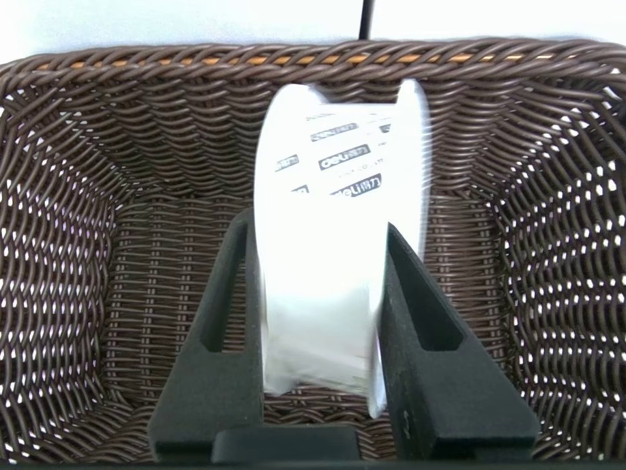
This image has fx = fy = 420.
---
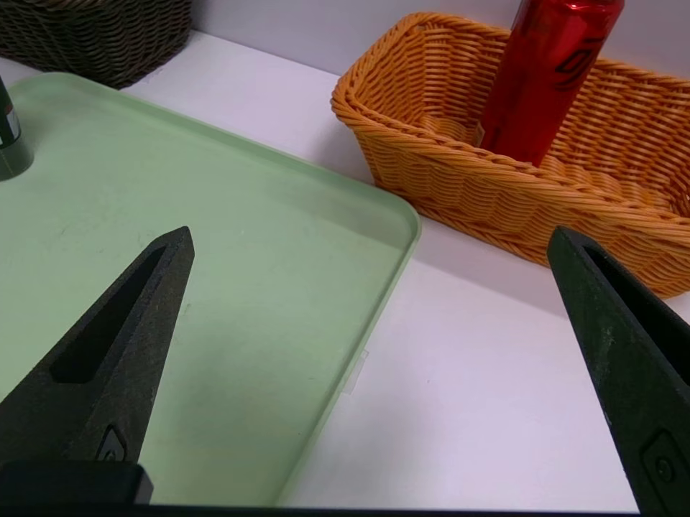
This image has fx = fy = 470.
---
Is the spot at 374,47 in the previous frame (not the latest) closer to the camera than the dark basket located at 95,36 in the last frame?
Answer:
Yes.
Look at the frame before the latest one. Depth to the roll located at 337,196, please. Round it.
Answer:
13 cm.
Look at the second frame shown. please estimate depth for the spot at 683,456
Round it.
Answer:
7 cm.
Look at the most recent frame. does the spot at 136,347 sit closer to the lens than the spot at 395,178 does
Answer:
Yes.
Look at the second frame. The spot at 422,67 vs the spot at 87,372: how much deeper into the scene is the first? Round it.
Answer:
33 cm.
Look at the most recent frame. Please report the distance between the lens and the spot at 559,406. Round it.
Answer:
27 cm.
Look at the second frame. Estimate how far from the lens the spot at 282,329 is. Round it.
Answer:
28 cm.
